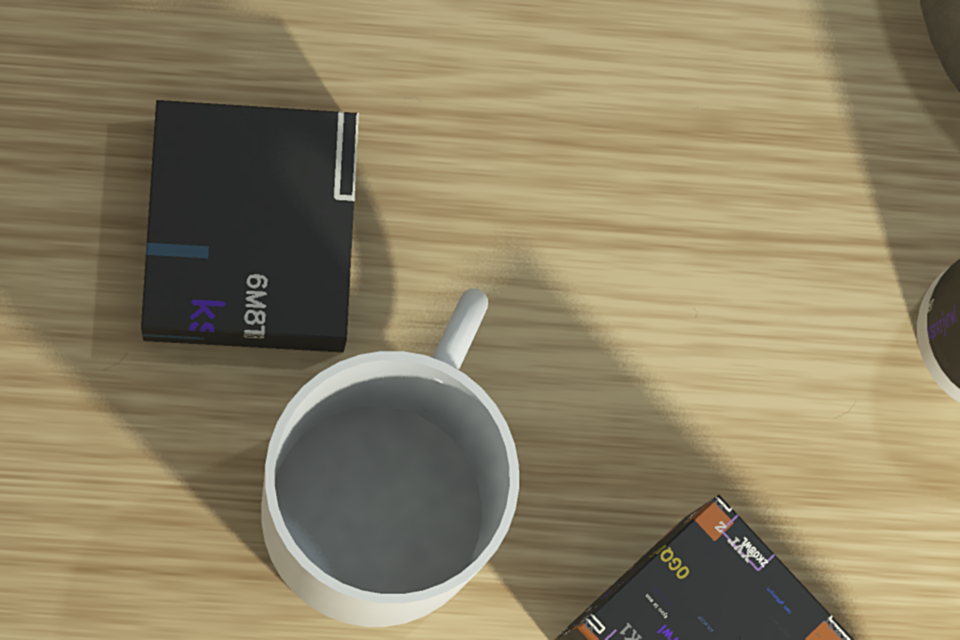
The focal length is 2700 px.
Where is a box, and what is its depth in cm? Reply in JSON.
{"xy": [250, 226], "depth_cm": 97.0}
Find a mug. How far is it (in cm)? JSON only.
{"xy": [390, 481], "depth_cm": 98.3}
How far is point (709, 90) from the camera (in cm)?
102.6
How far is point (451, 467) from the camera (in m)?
0.986
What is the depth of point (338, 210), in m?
0.975
